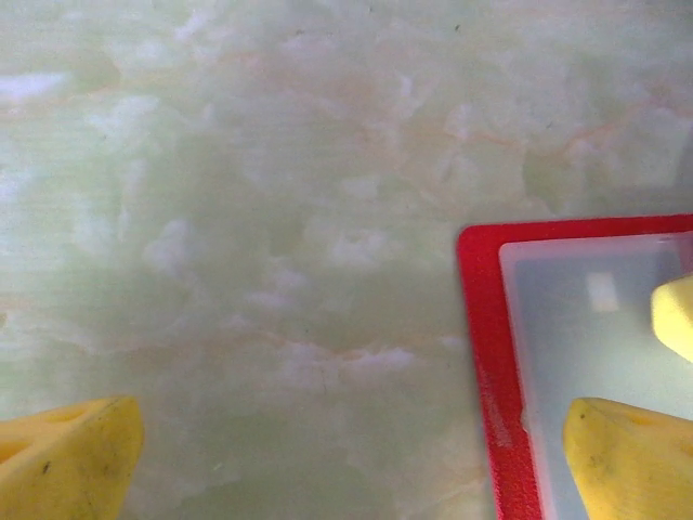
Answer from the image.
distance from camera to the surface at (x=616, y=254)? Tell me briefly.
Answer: Somewhere near 12.8 centimeters.
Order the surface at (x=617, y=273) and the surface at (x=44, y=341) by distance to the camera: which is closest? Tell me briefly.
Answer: The surface at (x=44, y=341) is nearer.
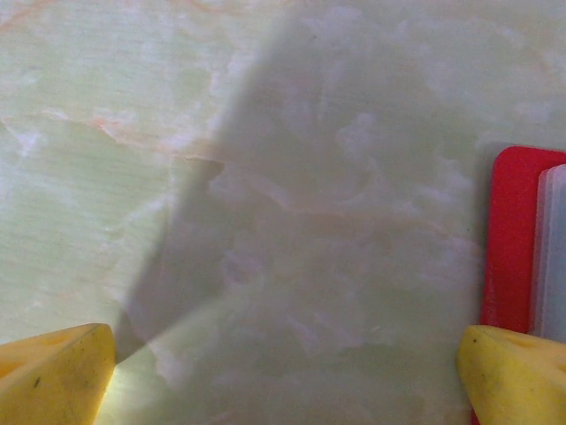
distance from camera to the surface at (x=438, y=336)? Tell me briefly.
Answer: Somewhere near 9.5 centimeters.
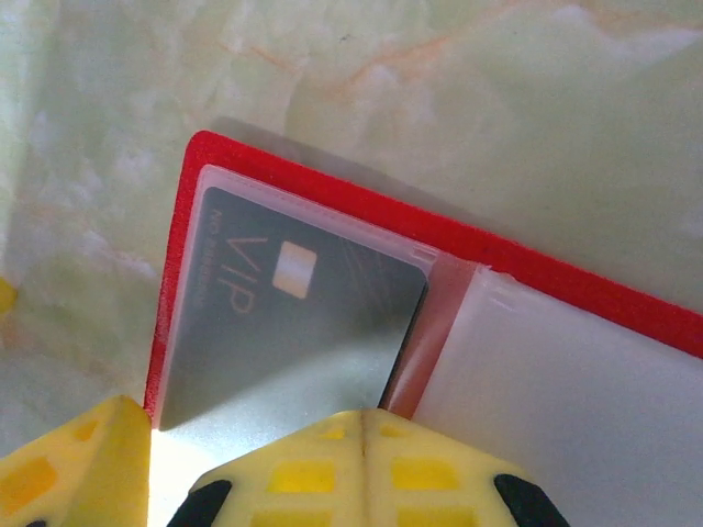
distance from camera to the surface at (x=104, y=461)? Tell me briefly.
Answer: Somewhere near 9.5 centimeters.
